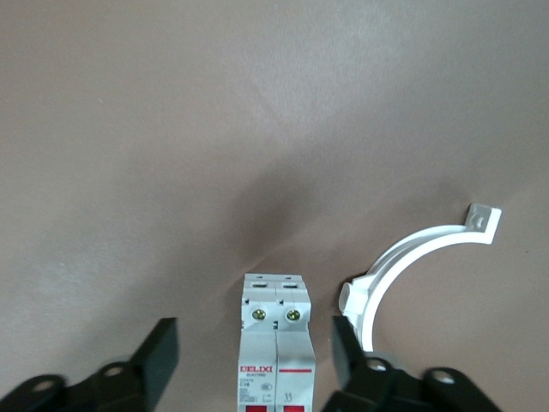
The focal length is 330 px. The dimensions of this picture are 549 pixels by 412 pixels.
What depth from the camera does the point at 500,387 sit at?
0.235 meters

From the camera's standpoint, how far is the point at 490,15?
0.188m

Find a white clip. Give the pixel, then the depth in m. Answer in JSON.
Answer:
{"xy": [412, 261], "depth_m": 0.202}

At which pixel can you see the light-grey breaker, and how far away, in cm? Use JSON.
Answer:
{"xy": [277, 347], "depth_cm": 15.7}

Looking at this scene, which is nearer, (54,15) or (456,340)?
(54,15)

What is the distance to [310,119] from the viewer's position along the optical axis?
0.194m

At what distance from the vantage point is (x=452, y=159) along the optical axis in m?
0.202

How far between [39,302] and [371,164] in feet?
0.732

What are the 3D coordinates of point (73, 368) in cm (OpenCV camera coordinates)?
(-13.4, 10.6, 21.6)

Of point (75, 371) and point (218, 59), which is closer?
point (218, 59)

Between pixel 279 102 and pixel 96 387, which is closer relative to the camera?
pixel 96 387

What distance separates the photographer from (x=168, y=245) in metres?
0.204

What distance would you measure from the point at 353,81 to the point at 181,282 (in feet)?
0.526

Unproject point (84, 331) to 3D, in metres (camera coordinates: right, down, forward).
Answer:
(-0.124, 0.080, 0.212)

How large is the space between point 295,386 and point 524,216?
0.180 meters

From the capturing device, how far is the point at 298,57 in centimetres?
18.7

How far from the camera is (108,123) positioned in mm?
188

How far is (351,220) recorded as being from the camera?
8.13 inches
